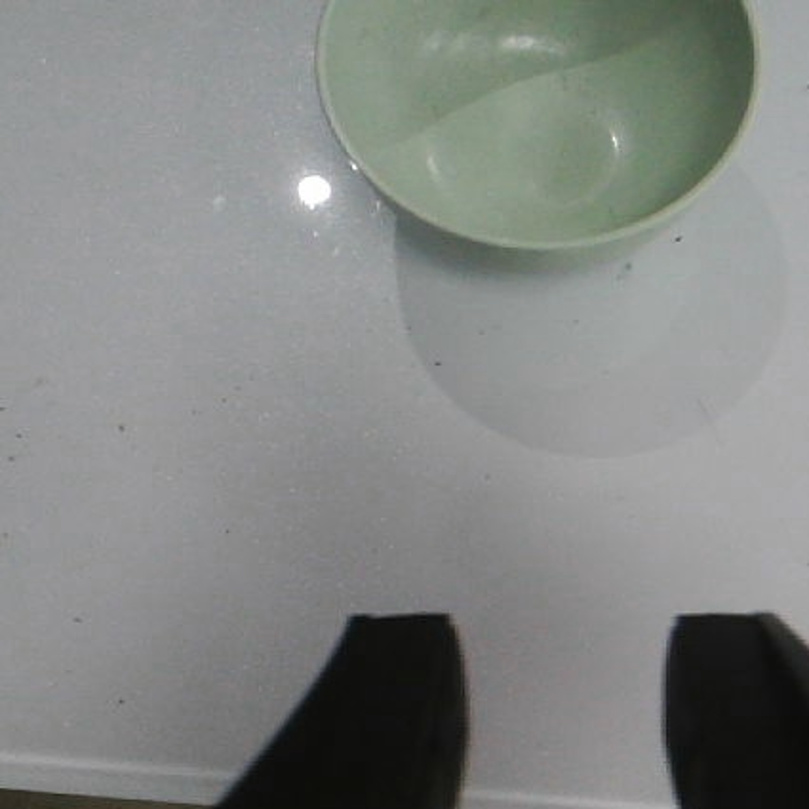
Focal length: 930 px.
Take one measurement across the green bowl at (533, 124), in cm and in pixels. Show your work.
Physical size ≈ 12.0 cm
Edges: (334, 124), (745, 124)
Apparent size = 745 − 334 = 411 px
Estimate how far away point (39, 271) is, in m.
0.32
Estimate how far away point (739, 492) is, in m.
0.31
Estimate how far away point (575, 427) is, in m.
0.31
